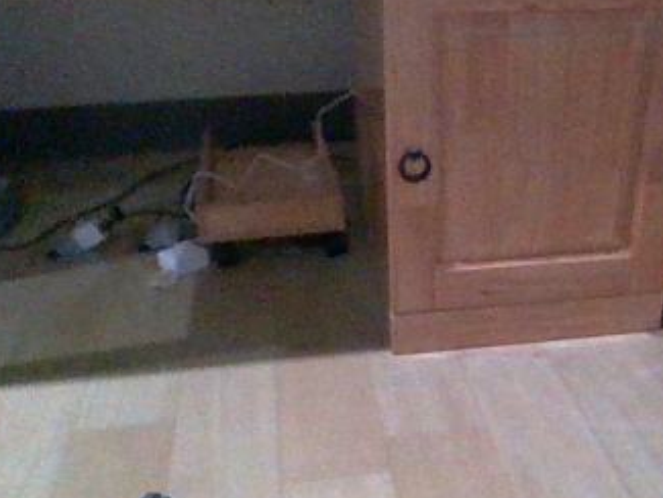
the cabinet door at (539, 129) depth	103.5cm
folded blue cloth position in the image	no folded blue cloth in view
